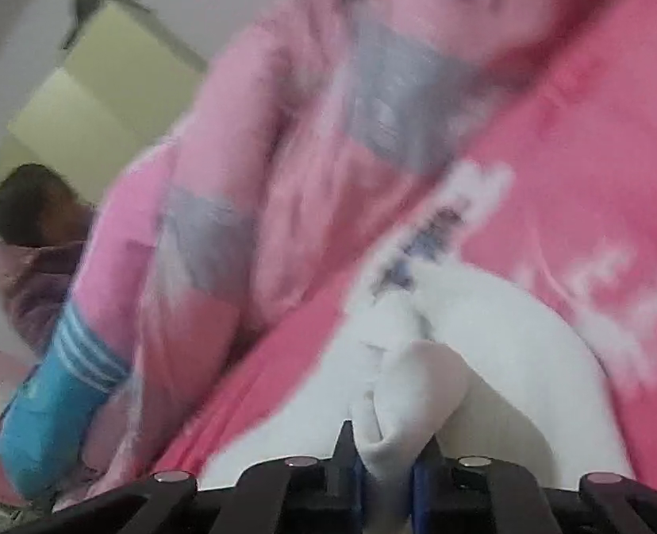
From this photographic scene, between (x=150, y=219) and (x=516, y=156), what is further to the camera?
(x=150, y=219)

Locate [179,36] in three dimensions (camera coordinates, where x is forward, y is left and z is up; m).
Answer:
(2.495, 0.686, 1.043)

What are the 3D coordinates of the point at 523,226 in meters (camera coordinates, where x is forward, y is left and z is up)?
(0.343, -0.116, 0.025)

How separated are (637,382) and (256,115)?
76.7 cm

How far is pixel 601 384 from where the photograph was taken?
16.8cm

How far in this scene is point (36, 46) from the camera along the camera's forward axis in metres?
2.520

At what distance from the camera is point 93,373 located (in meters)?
0.863

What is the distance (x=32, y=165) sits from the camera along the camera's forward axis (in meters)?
1.274

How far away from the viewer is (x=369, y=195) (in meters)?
0.661

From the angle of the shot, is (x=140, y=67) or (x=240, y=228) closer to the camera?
(x=240, y=228)

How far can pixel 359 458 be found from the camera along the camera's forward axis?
10.5 centimetres

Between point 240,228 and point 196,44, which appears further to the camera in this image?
point 196,44

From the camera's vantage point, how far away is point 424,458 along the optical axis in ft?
0.338

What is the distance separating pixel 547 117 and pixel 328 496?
452 millimetres

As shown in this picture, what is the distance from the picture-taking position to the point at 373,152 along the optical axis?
0.646m

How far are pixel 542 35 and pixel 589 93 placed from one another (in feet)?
0.588

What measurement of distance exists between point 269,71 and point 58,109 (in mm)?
1738

